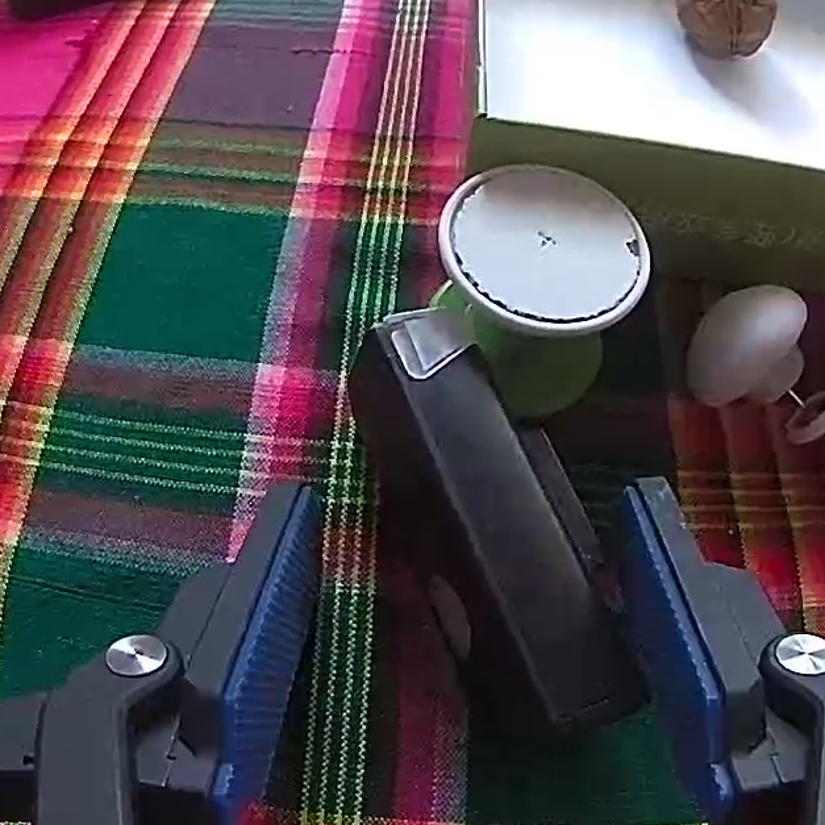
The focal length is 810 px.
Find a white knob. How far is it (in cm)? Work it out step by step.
Pixel: (746, 342)
Endpoints: (746, 288), (746, 399)
Size in the image = 399 - 288 = 111 px
Physical size ≈ 1.9 cm
Depth = focal length × physical size / size in the image = 810 × 1.9 / 111 = 13.9 cm
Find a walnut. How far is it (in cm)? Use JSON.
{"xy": [726, 7], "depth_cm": 20.0}
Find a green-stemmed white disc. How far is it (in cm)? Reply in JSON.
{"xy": [546, 263], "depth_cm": 12.4}
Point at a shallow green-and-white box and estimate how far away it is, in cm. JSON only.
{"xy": [809, 178], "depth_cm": 13.6}
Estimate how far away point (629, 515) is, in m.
0.108
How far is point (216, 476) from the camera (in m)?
0.129
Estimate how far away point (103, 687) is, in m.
0.070
